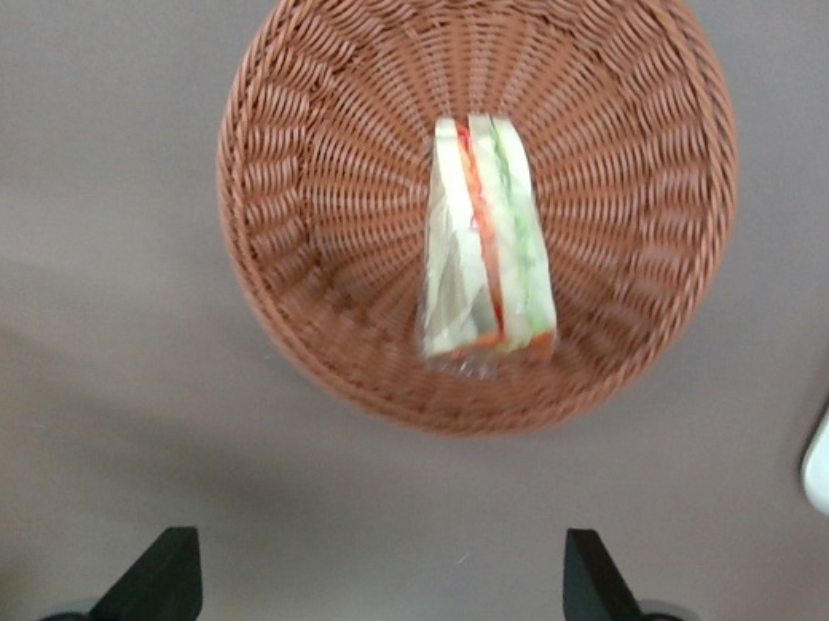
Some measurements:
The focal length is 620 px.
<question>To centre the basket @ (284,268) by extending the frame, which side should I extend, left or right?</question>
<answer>left</answer>
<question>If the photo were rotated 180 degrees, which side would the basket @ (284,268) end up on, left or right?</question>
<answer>right</answer>
